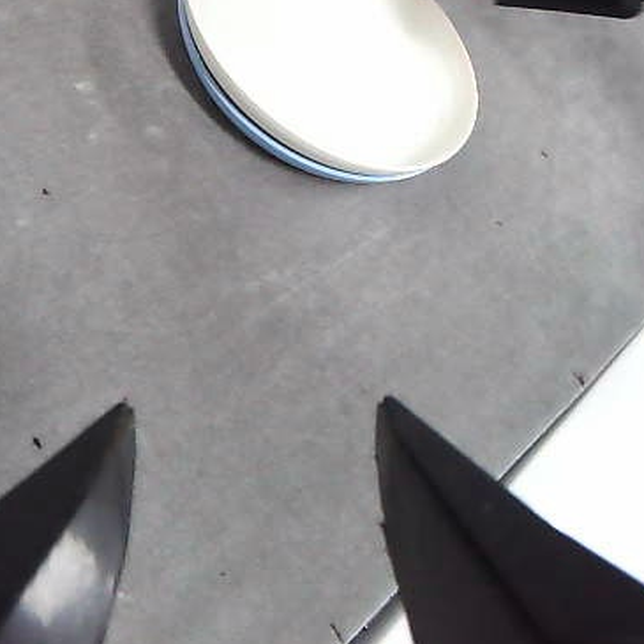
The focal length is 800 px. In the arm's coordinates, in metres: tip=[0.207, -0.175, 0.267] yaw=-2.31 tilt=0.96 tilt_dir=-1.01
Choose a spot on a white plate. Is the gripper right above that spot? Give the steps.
White plate: pixel (325, 41)
Where the gripper would land: (47, 611)
Error right in the image ≈ 0.131 m
Error up in the image ≈ 0.337 m
Image right, in the arm's axes = (cos(yaw), sin(yaw)) = (cos(-2.31), sin(-2.31)) = (-0.674, -0.739)
Image up, in the arm's axes = (-sin(yaw), cos(yaw)) = (0.739, -0.674)
Move = error right * image right + error up * image up = 0.131 * (-0.674, -0.739) + 0.337 * (0.739, -0.674) = (0.161, -0.324) m
Target = tip + move = (0.207, -0.175) + (0.161, -0.324) = (0.368, -0.499) m
Distance to move = sqrt(0.161^2 + (-0.324)^2) = 0.362 m
Lined up (within 0.02 m)? 0.362 >= 0.02, so no
